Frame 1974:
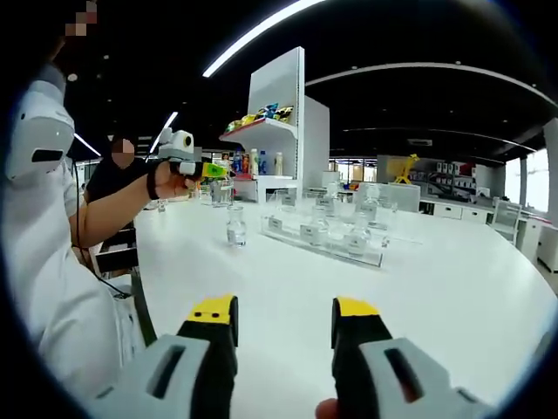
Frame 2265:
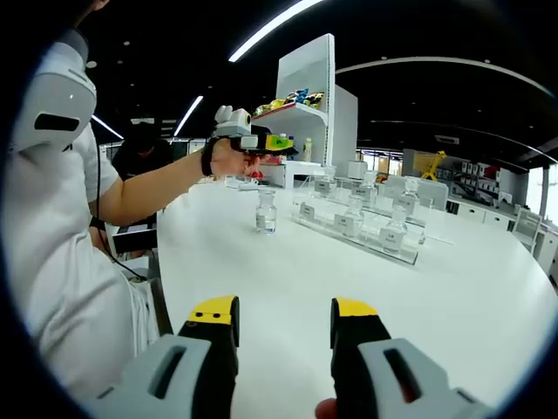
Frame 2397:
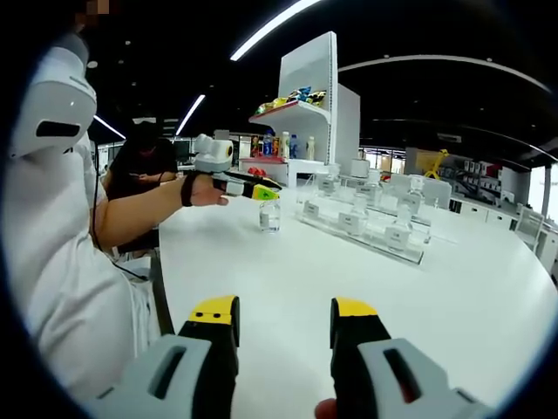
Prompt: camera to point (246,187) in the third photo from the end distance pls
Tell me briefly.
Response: 116 centimeters.

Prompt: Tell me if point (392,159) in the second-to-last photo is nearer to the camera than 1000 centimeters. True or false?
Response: True.

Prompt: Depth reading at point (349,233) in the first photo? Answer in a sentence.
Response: I'd say 37 centimeters.

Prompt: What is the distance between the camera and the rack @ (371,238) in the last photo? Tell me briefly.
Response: Roughly 34 centimeters from the viewpoint.

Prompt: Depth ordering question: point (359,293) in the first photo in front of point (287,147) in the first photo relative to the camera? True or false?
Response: True.

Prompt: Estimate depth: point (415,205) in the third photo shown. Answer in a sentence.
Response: It's about 30 centimeters away.

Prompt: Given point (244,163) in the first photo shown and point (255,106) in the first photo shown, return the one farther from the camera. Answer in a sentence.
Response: Point (255,106) in the first photo shown is more distant.

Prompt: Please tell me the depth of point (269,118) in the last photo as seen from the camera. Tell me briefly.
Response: Maybe 135 centimeters.

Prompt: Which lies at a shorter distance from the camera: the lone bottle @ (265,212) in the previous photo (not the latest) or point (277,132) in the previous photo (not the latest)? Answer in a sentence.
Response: It's the lone bottle @ (265,212) in the previous photo (not the latest).

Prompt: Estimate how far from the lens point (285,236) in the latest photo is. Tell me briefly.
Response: 38 centimeters or so.

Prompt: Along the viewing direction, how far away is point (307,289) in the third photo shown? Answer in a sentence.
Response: That's 22 centimeters.

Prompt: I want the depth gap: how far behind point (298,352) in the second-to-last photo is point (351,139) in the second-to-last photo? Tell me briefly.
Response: Something like 314 centimeters.

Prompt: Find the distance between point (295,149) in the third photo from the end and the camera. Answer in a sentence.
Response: It's about 129 centimeters away.

